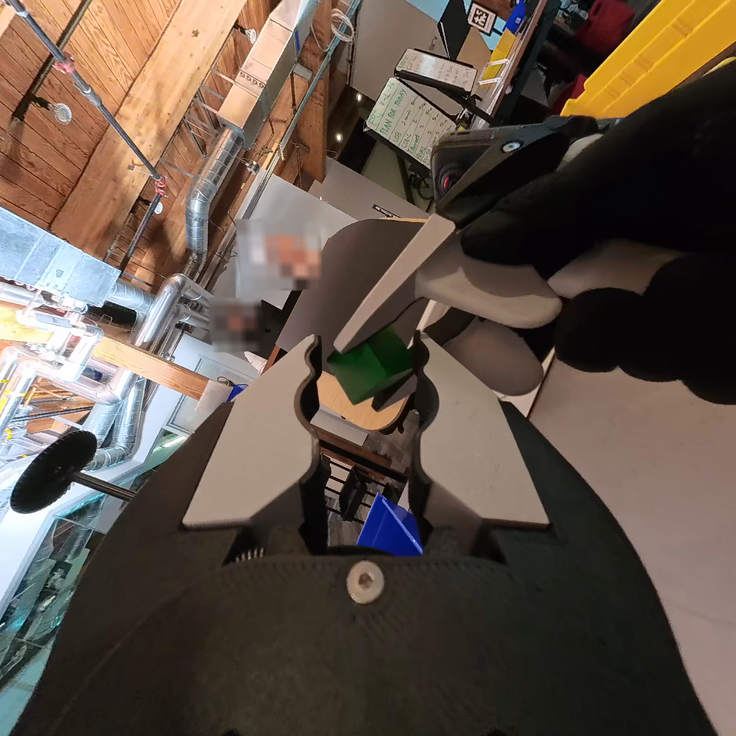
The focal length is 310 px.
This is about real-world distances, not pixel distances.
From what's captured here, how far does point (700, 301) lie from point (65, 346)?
11.012 ft

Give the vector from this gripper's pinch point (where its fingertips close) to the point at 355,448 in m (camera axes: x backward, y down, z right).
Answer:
(-2.660, 0.750, -0.110)

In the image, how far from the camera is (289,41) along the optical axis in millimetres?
3055

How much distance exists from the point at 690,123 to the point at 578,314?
0.199ft

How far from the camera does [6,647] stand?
10.482 ft

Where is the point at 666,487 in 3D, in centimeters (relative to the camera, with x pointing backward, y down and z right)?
(-23.6, 9.1, 22.8)

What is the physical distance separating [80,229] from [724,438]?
3729mm

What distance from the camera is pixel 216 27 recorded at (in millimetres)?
2756

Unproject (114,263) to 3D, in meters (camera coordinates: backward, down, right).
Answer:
(-3.233, -1.094, -2.659)

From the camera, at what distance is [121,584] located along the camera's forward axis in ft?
0.172

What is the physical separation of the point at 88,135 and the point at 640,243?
3838 millimetres

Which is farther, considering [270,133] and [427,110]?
[270,133]

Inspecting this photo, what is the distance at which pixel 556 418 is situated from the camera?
0.367 meters

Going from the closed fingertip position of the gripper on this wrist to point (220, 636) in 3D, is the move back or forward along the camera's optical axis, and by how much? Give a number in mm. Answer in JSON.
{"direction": "back", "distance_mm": 108}

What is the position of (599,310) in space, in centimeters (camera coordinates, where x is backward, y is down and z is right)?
(-11.2, -2.1, 8.4)

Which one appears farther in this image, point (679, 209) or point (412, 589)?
point (679, 209)

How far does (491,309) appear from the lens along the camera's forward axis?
10.6 cm

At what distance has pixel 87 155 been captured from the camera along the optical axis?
2564 millimetres

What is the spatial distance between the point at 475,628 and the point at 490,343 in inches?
4.98

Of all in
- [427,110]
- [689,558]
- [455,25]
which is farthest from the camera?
[455,25]

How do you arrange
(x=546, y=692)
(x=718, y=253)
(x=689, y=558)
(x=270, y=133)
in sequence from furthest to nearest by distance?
(x=270, y=133) > (x=689, y=558) > (x=718, y=253) > (x=546, y=692)

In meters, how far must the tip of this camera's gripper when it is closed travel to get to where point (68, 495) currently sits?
3.929

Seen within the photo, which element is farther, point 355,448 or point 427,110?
point 355,448

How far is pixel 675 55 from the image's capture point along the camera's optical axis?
1.270 feet

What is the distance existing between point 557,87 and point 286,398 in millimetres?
3889

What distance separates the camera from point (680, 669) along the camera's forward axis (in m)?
0.044

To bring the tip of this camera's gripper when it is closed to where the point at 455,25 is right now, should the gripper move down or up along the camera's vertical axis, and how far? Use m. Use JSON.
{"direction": "up", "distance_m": 2.133}
